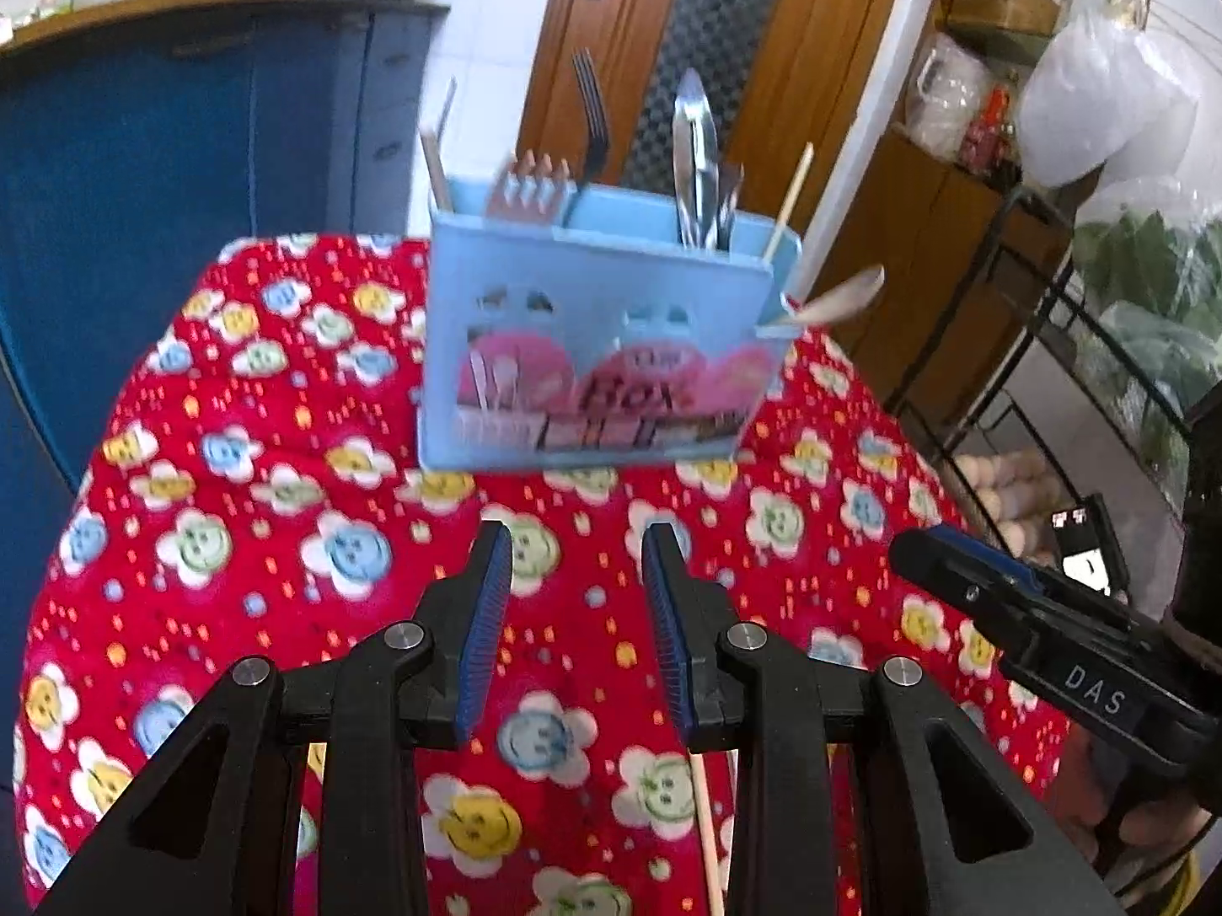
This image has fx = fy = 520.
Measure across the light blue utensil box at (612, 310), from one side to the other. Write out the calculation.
True size ≈ 14.2 cm
Edges: (605, 465), (618, 189)
Apparent size = √((618 - 605)² + (465 - 189)²) = 276 px
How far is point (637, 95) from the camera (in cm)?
118.4
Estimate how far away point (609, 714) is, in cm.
18.2
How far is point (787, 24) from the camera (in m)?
1.013
